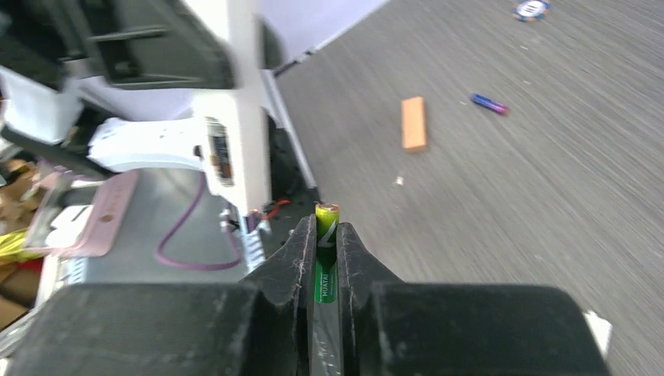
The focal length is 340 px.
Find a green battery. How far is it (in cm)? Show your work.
Location: (326, 211)
Endpoints: (326, 204), (326, 302)
Span in the image = 302 - 204 = 98 px
Actual span ~ 3.9 cm
Distance from the camera = focal length * actual span / span in the image = 340 * 3.9 / 98 = 13.5 cm
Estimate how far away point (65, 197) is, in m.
0.698
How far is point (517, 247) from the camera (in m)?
0.326
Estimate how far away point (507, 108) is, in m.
0.389
